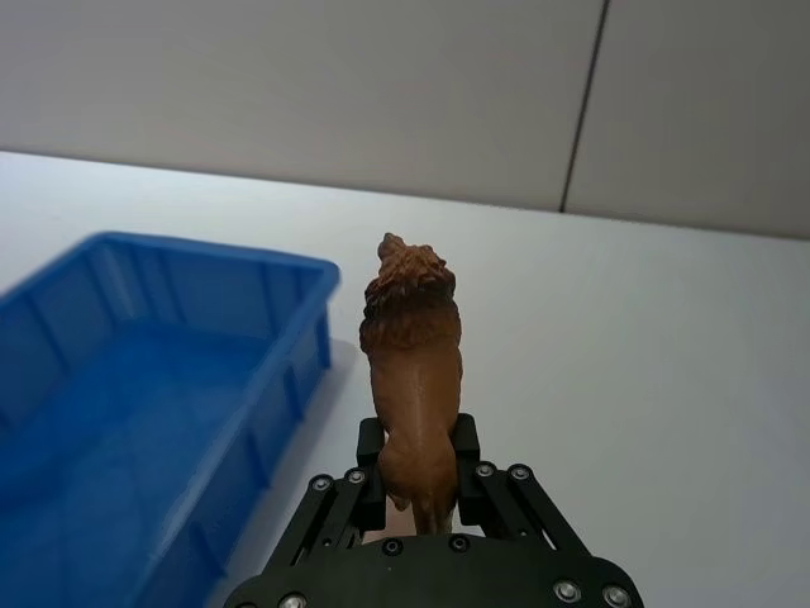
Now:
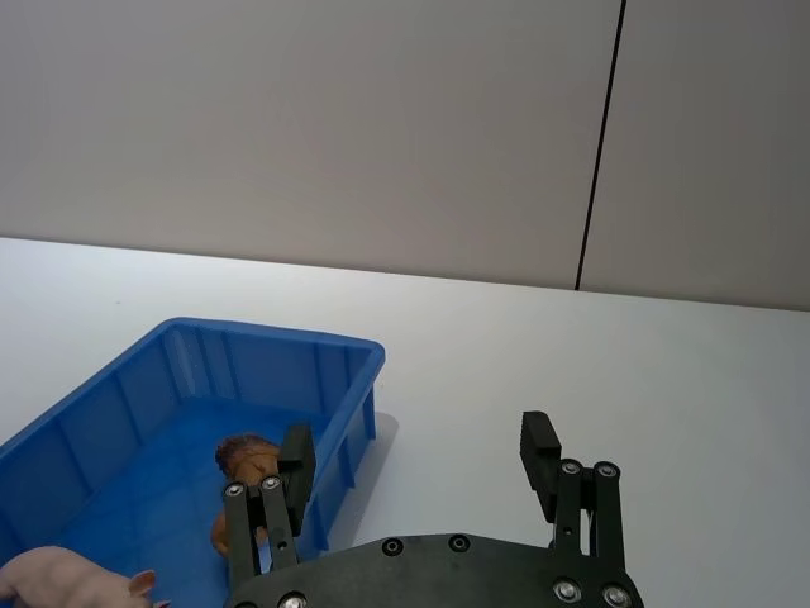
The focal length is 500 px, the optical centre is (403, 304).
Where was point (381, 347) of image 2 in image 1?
[335, 267]
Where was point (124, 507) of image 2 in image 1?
[46, 441]
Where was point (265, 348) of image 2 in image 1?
[206, 268]
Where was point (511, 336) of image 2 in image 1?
[488, 260]
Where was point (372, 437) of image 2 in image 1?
[327, 366]
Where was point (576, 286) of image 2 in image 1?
[561, 208]
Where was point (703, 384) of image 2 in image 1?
[689, 315]
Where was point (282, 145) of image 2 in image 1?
[236, 37]
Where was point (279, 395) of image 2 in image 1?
[226, 320]
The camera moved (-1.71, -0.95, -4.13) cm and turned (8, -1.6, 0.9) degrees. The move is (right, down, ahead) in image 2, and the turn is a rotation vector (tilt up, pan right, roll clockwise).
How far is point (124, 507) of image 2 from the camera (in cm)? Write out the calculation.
Match in image 1: (46, 441)
Lens distortion: small
Corrected for the turn = (46, 441) rotated by (-8, 1.6, -0.9) degrees = (52, 522)
Parallax in x = 52 - 124 = -72 px
Pixels from centre = 52 - 403 = -351 px
Depth = (focal length · move right - pixels from centre · move ahead) / parallax = (500 · (-1.71) - (-351) · (-4.13)) / (-72) = (-855 - 1449.63) / (-72) = -2304.63 / (-72) = 32.0 cm
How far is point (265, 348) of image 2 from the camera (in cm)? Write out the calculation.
Match in image 1: (206, 268)
Lens distortion: small
Corrected for the turn = (206, 268) rotated by (-8, 1.6, -0.9) degrees = (222, 341)
Parallax in x = 222 - 265 = -43 px
Pixels from centre = 222 - 403 = -181 px
Depth = (focal length · move right - pixels from centre · move ahead) / parallax = (500 · (-1.71) - (-181) · (-4.13)) / (-43) = (-855 - 747.53) / (-43) = -1602.53 / (-43) = 37.3 cm
